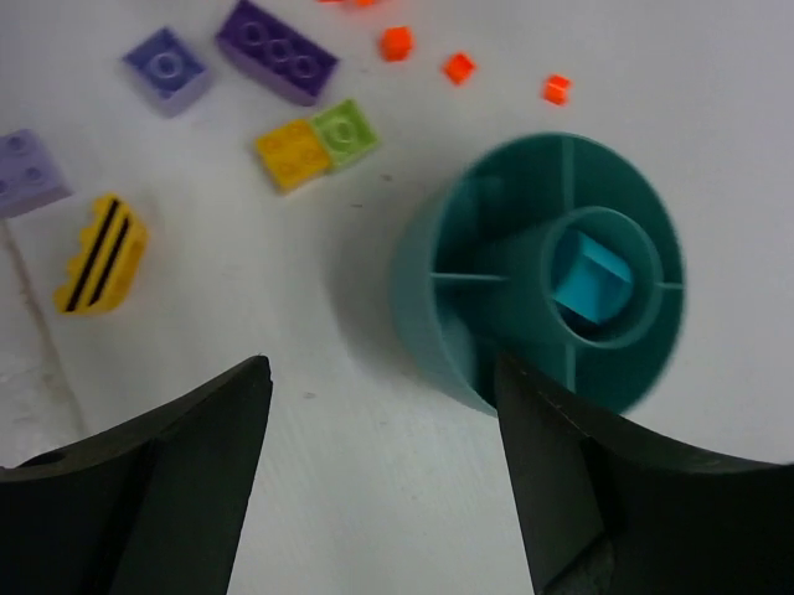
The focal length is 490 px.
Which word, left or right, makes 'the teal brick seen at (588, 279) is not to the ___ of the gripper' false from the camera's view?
right
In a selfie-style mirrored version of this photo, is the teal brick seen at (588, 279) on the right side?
no
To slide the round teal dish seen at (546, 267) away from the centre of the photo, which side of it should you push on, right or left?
left
